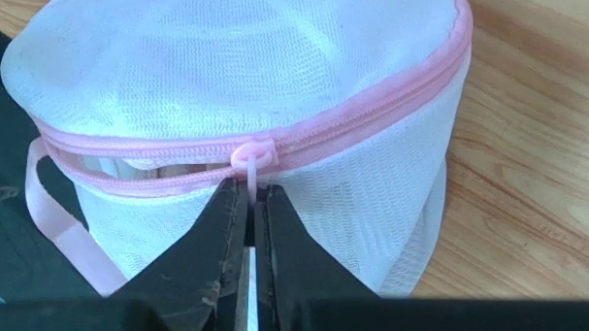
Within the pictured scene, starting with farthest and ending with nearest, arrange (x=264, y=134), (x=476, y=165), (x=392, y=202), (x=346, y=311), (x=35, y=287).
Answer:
(x=35, y=287), (x=476, y=165), (x=392, y=202), (x=264, y=134), (x=346, y=311)

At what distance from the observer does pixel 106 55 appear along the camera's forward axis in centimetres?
16.2

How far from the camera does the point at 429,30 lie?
16.5 centimetres

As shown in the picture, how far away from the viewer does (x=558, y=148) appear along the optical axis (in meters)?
0.249

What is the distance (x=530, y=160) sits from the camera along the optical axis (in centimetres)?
25.4

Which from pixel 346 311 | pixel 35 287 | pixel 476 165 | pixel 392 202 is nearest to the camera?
pixel 346 311

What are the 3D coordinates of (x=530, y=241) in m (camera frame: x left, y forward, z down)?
(-0.093, 0.257, 0.030)

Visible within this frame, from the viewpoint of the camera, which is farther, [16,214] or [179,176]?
[16,214]

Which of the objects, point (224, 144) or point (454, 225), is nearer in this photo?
point (224, 144)

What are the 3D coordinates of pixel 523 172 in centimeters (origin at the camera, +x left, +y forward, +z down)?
(-9.1, 25.6, 0.2)

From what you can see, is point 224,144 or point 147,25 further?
point 147,25

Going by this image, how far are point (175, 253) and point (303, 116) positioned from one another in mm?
56

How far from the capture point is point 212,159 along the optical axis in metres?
0.142

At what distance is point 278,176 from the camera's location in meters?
0.142

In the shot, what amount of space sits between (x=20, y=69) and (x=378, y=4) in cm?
9.9

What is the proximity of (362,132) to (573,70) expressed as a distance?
13.4 cm

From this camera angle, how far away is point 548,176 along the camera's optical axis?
0.826 ft

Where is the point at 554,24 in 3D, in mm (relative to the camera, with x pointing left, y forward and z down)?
(-101, 245, -55)

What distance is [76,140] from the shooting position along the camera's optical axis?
150mm

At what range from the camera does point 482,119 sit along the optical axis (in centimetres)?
26.0

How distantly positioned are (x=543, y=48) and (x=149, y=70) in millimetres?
164

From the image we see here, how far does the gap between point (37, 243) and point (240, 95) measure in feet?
0.888

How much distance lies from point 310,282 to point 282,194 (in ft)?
0.153
